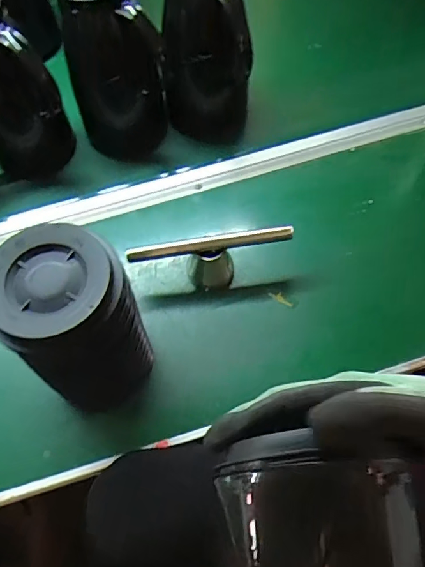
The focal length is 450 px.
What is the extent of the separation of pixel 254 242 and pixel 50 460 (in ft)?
1.148

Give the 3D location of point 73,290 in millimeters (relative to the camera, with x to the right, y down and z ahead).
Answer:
(-116, 6, 370)

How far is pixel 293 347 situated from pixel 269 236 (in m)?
0.138

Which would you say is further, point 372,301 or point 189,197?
point 189,197

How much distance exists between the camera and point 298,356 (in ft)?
1.778

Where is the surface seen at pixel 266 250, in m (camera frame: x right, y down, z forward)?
(0.072, -0.043, 0.606)

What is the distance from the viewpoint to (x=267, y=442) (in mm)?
235

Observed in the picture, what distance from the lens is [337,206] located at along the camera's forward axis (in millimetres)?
660

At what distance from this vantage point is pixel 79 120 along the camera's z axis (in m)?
0.691

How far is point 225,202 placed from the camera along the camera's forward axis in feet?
2.164

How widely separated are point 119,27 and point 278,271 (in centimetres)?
35.9

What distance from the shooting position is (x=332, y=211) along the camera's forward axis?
2.159ft

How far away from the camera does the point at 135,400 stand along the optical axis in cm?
53.1

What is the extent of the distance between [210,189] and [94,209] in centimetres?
17.0

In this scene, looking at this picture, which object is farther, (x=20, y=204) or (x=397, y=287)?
(x=20, y=204)

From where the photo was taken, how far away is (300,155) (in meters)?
0.697

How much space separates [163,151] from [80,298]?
1.341 feet

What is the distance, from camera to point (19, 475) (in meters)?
0.478

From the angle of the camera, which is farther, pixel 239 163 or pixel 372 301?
pixel 239 163

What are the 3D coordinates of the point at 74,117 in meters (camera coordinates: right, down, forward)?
(-0.206, -0.246, 0.688)

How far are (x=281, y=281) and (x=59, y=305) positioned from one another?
31.7 centimetres

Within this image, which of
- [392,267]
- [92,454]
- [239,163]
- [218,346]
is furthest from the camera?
[239,163]

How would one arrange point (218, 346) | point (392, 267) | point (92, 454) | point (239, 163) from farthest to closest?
point (239, 163)
point (392, 267)
point (218, 346)
point (92, 454)
